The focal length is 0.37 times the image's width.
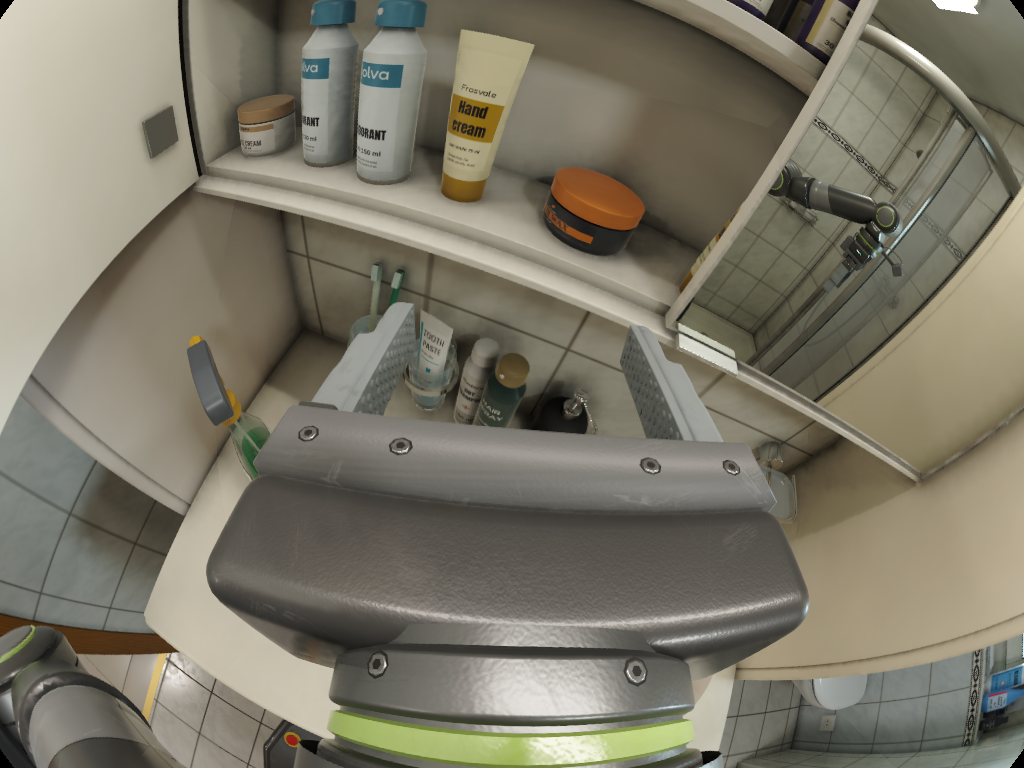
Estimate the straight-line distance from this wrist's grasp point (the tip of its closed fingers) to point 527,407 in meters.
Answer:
0.466

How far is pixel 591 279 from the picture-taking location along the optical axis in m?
0.259

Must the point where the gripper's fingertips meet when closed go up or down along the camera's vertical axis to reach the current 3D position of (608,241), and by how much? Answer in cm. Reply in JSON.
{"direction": "up", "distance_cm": 8.0}

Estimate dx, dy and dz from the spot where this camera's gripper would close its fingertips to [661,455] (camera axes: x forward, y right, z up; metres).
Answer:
(-0.087, 0.028, -0.038)

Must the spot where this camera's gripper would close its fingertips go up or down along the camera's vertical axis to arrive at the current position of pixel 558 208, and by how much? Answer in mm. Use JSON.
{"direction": "up", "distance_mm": 103}

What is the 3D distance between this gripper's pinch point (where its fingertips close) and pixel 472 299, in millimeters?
325

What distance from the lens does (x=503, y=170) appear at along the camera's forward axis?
1.040 feet

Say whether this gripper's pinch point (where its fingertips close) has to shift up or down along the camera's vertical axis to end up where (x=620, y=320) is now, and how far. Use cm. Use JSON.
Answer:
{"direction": "up", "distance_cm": 2.2}

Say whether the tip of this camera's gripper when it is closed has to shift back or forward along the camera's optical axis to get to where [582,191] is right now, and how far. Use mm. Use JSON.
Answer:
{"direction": "forward", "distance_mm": 78}

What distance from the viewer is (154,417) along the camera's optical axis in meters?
0.308

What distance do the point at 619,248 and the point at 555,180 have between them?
0.228 feet

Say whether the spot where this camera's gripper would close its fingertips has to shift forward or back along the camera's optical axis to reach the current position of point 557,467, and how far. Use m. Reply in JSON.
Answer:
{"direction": "back", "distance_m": 0.091}

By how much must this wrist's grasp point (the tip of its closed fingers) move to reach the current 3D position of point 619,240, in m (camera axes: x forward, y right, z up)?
(0.094, 0.075, 0.083)

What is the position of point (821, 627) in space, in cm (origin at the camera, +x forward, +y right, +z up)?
(33.6, 44.8, -35.2)

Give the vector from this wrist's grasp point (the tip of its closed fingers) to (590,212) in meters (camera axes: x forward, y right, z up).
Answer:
(0.073, 0.049, 0.094)

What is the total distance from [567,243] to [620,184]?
7.6 centimetres

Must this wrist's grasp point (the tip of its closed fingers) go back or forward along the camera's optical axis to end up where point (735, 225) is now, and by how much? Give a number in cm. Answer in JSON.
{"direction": "forward", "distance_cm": 2.1}

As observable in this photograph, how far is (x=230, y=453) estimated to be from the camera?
0.466 m

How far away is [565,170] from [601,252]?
7.1cm

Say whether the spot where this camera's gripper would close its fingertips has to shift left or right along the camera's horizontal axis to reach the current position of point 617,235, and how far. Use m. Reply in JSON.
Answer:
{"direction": "right", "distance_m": 0.071}
